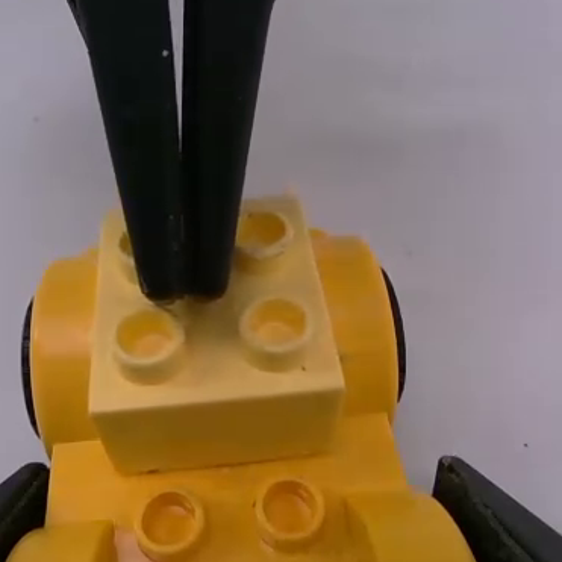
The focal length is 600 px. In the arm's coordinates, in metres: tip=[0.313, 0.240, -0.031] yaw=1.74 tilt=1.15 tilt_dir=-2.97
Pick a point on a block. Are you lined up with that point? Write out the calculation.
Block: at (231, 379)
Where the gripper would land if it went straight down: (242, 494)
Gap right in the picture: about -0.001 m
Gap up in the picture: about 0.002 m
Picture right, in the arm's axes = (cos(yaw), sin(yaw)) = (cos(1.74), sin(1.74)) = (-0.168, 0.986)
Picture up, in the arm's axes = (-sin(yaw), cos(yaw)) = (-0.986, -0.168)
Move = gap right * picture right + gap up * picture up = -0.001 * (-0.168, 0.986) + 0.002 * (-0.986, -0.168) = (-0.002, -0.001) m
Target = tip + move = (0.313, 0.240) + (-0.002, -0.001) = (0.311, 0.239) m
Length of the move = sqrt((-0.002)^2 + (-0.001)^2) = 0.002 m
Lined up (within 0.02 m)? 0.002 < 0.02, so yes
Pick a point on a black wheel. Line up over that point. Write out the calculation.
Black wheel: at (26, 334)
Where the gripper would land if it went straight down: (242, 494)
Gap right in the picture: about -0.032 m
Gap up in the picture: about 0.018 m
Picture right, in the arm's axes = (cos(yaw), sin(yaw)) = (cos(1.74), sin(1.74)) = (-0.168, 0.986)
Picture up, in the arm's axes = (-sin(yaw), cos(yaw)) = (-0.986, -0.168)
Move = gap right * picture right + gap up * picture up = -0.032 * (-0.168, 0.986) + 0.018 * (-0.986, -0.168) = (-0.012, -0.035) m
Target = tip + move = (0.313, 0.240) + (-0.012, -0.035) = (0.301, 0.205) m
Length of the move = sqrt((-0.012)^2 + (-0.035)^2) = 0.037 m
Lined up already (within 0.02 m)? 0.037 >= 0.02, so no
